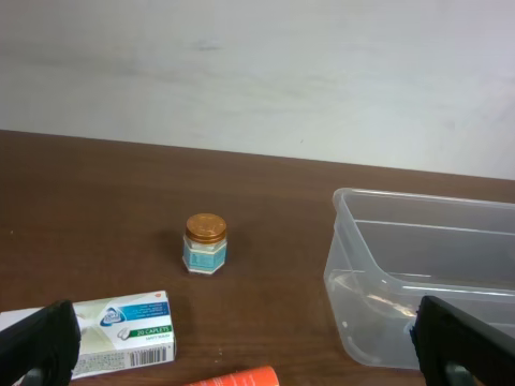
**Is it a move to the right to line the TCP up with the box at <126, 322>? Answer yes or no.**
No.

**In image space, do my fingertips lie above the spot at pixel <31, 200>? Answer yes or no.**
No.

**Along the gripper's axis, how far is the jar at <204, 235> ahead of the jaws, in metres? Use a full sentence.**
Projected onto the approach axis, the distance from the fingertips to the jar at <204, 235> comes to 0.209 metres.

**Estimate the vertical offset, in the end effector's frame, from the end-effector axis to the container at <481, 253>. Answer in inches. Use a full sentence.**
The TCP, moving up or down in the end effector's frame to center on the container at <481, 253>, needs to go 5.8 inches down.

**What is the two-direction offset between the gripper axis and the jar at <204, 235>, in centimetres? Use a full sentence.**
To center the jar at <204, 235> on the tool axis, the gripper moves 4.3 centimetres to the left and 10.9 centimetres down.

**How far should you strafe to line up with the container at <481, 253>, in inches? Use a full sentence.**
The horizontal offset in the image from the tool tip to the container at <481, 253> is 9.8 inches to the right.

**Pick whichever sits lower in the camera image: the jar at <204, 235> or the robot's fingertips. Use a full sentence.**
The robot's fingertips are lower in the camera image.

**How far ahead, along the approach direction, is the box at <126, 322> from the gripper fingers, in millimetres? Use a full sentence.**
The forward distance from the fingertips along the gripper's pointing direction to the box at <126, 322> is 121 millimetres.

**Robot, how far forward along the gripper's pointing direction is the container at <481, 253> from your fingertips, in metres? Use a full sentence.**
Only counting the approach direction, the container at <481, 253> is forward of the fingertip plane by 0.234 metres.

